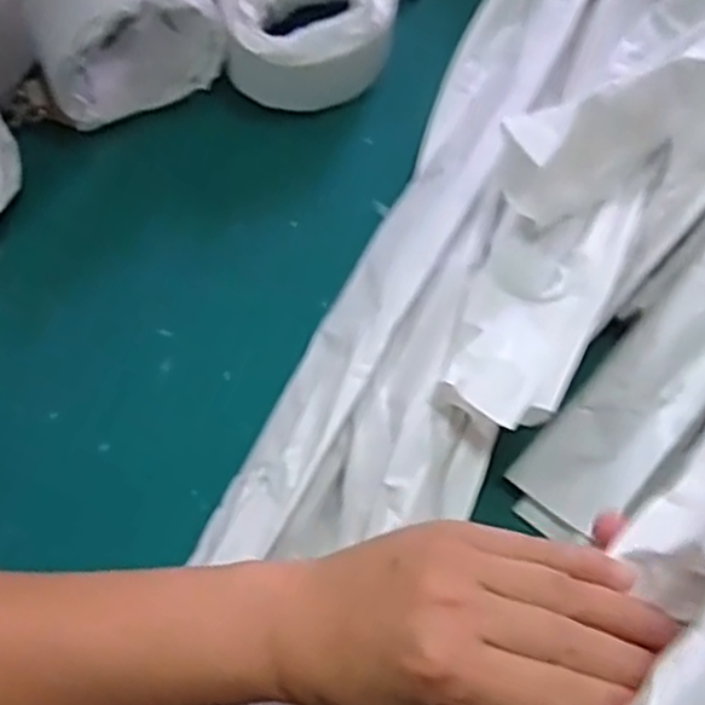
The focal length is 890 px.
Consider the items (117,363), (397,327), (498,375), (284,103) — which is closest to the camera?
(498,375)

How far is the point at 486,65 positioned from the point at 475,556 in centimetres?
31.6

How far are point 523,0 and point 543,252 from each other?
190mm

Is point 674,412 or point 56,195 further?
point 56,195

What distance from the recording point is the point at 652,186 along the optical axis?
1.369ft

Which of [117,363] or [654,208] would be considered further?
[117,363]

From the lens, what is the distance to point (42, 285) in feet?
1.599

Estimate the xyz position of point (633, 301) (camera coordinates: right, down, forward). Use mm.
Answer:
(140, -25, 448)

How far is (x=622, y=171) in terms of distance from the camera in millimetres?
416

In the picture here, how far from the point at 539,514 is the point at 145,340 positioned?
0.222 m

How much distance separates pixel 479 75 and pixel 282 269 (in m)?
0.156

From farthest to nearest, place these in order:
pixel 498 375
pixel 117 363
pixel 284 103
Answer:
pixel 284 103
pixel 117 363
pixel 498 375

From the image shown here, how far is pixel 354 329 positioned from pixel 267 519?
0.097 meters

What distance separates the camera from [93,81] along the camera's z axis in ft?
1.701

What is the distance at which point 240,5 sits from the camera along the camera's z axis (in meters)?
0.504

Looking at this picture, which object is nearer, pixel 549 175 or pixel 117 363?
pixel 549 175

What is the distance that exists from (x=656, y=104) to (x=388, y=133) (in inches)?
6.36

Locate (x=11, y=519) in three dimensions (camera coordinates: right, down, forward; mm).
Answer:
(-176, 87, 457)

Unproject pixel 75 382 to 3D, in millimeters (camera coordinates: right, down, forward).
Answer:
(-145, 16, 467)

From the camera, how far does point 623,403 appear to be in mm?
419

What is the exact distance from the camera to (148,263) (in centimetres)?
48.9

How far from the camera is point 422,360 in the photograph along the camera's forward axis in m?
0.400

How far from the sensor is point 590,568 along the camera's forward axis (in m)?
0.303
